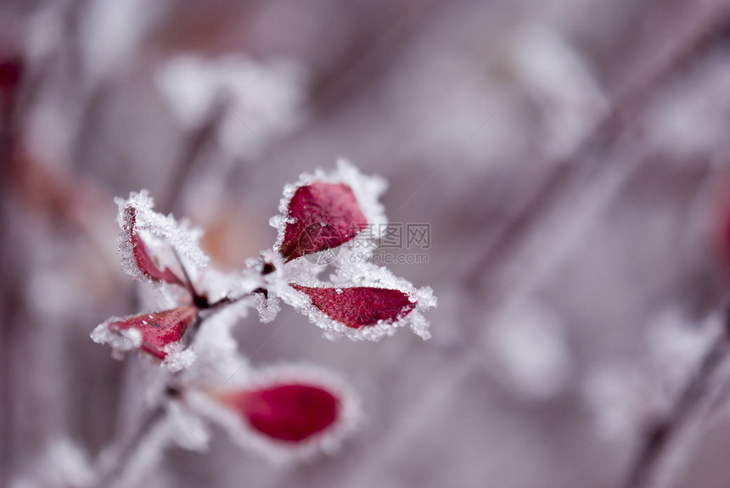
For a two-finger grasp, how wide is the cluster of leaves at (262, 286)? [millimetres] 40 millimetres
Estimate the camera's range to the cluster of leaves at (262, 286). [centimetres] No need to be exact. 12 centimetres
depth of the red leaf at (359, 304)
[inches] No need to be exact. 5 inches
